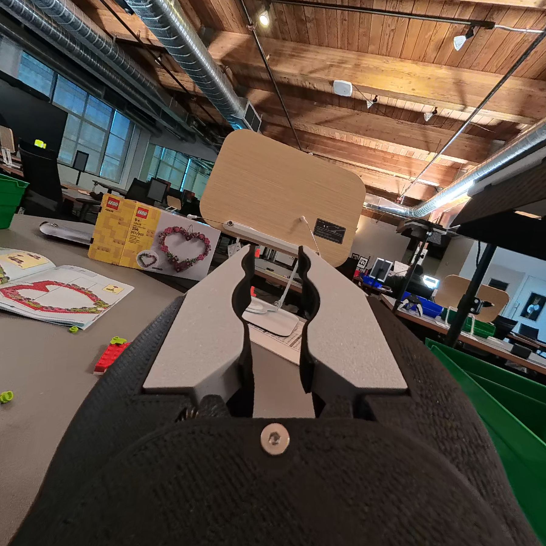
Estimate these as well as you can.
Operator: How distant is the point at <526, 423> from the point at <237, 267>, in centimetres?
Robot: Close to 53.9 centimetres.
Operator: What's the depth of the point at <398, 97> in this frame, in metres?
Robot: 2.986 metres, roughly.
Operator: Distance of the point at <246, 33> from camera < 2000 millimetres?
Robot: no
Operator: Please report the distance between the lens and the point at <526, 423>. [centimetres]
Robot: Somewhere near 37.5 centimetres.
